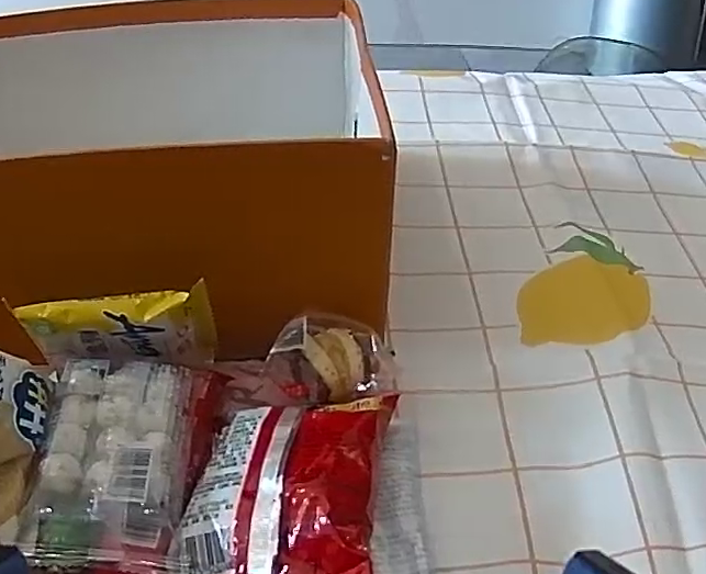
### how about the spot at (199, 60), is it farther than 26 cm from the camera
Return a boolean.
true

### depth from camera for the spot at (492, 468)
About 35.2 cm from the camera.

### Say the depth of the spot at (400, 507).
32.3 cm from the camera.

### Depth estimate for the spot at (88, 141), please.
54.6 cm or so.

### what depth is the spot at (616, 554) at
Close to 31.1 cm.

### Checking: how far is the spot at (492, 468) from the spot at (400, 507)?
It comes to 5.2 cm.

